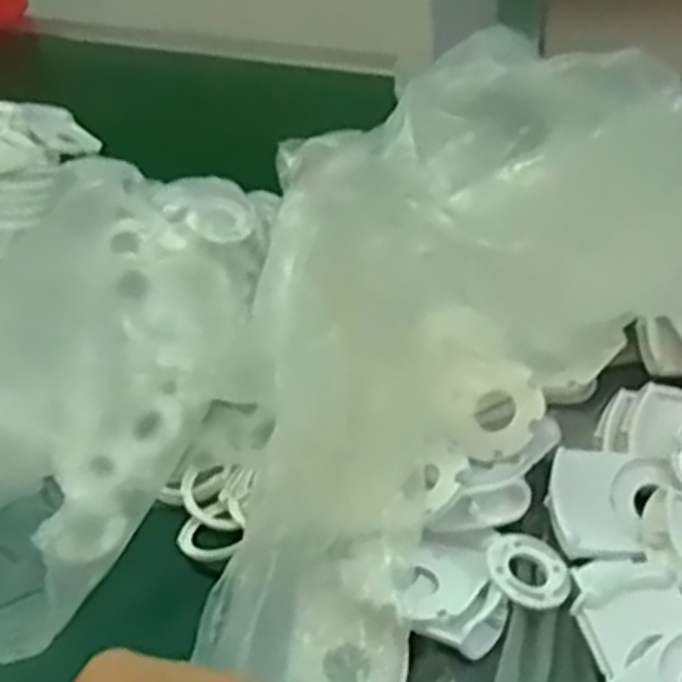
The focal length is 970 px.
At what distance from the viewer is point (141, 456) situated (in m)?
0.56

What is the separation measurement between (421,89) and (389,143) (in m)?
0.04

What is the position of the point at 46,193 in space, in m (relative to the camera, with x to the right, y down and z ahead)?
(-0.207, -0.101, 0.703)

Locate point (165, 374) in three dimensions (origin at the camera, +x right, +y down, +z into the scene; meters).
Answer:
(-0.107, 0.022, 0.594)

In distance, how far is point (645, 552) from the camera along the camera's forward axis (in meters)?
0.48

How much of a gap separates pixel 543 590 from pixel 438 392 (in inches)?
5.09

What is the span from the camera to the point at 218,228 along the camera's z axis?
2.171 ft

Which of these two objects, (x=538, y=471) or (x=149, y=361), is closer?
(x=538, y=471)

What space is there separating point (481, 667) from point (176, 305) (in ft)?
0.99

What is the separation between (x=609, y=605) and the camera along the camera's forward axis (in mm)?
437

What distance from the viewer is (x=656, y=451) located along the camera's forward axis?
0.52 metres

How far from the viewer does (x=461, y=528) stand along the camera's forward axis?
494 millimetres

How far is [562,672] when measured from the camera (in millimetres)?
436

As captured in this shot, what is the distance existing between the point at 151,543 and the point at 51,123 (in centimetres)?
52.8

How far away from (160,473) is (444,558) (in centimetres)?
17.1

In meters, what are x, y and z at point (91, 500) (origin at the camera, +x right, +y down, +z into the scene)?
(-0.138, 0.089, 0.532)

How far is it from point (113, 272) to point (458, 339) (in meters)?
0.25

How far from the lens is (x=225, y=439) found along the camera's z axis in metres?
0.56

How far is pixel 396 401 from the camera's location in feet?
1.61
